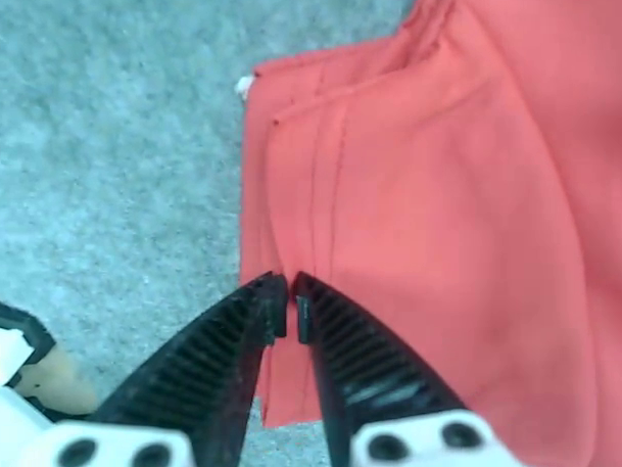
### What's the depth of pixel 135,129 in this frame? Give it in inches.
That's 4.6in.

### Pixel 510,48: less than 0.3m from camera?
yes

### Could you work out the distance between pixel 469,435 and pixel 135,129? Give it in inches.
The distance is about 4.0in.

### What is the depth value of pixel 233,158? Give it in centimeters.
12.0cm or so.

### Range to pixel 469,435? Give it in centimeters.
Around 7.6cm.

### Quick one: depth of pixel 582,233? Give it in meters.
0.122m from the camera.

